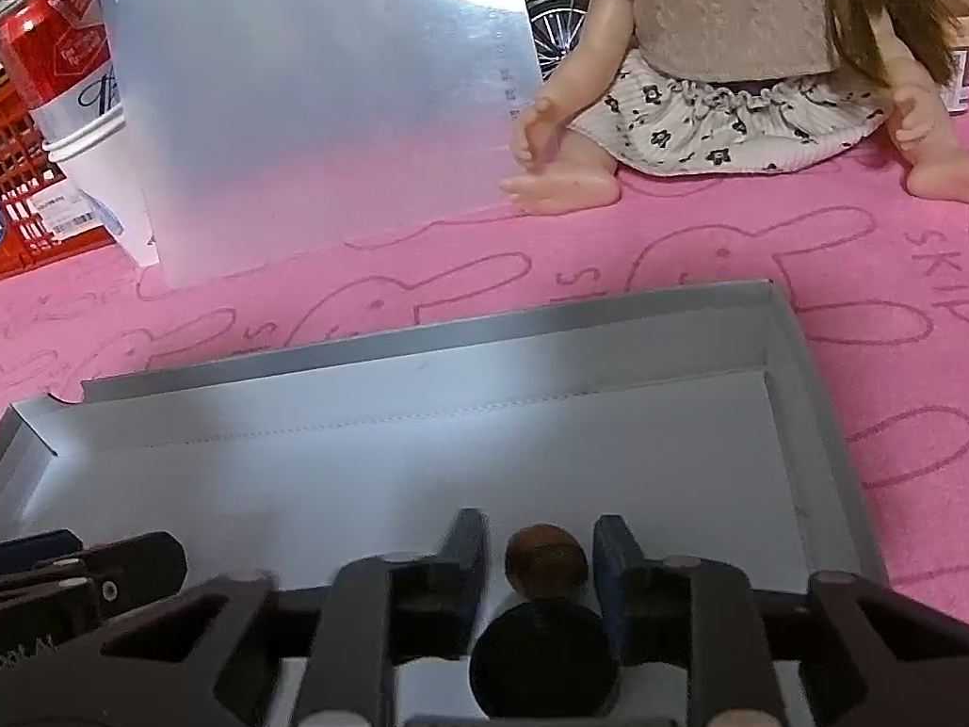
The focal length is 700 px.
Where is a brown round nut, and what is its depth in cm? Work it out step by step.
Position in the image: (547, 564)
Opposite edges: (546, 525), (546, 596)
Size in pixels = 596 - 525 = 71 px
True size ~ 1.8 cm
Depth = focal length * true size / size in pixels = 700 * 1.8 / 71 = 17.7 cm
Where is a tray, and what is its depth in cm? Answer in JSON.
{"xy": [678, 411], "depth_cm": 20.3}
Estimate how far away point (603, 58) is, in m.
0.304
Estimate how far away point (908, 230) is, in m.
0.249
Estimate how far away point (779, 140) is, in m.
0.289
